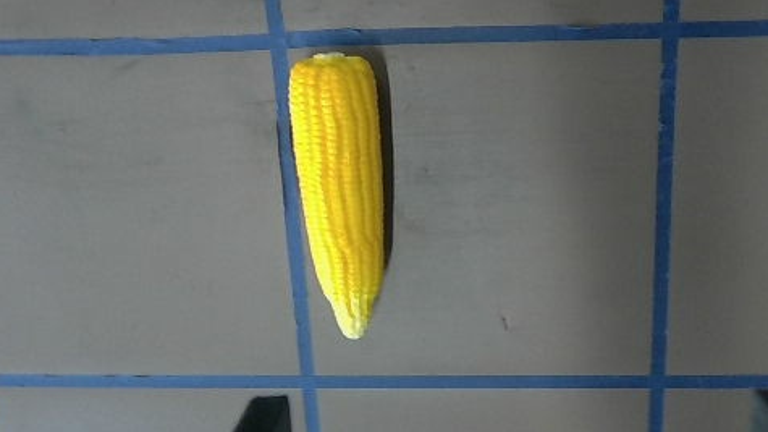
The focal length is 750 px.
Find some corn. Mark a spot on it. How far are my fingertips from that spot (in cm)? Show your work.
Where the fingertips would meet: pixel (513, 410), depth ≈ 16.0 cm
Corn: pixel (333, 105), depth ≈ 42.3 cm
Forward = object depth - fingertip depth = 42.3 - 16.0 = 26.3 cm
Right of the fingertips ≈ -8.2 cm
Down from the fingertips ≈ -7.6 cm
Straight-line distance = √(forward² + right² + down²) = √(26.3² + (-8.2)² + (-7.6)²) = 28.6 cm
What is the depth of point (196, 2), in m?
0.457
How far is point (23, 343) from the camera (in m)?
0.522
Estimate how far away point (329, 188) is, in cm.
43.6
